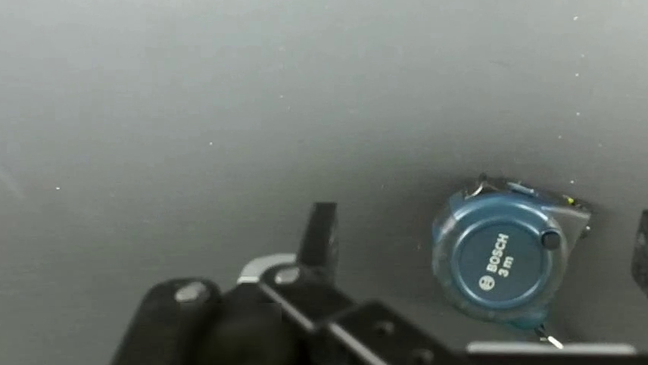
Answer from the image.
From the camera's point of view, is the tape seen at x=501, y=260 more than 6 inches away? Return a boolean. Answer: true
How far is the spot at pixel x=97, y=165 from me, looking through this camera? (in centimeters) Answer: about 30.3 centimeters
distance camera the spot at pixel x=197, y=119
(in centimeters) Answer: about 28.2 centimeters
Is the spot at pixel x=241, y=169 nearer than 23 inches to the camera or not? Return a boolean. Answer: true
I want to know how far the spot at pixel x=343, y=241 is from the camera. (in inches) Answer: about 11.1 inches
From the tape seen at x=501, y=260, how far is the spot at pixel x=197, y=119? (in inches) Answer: about 6.3 inches
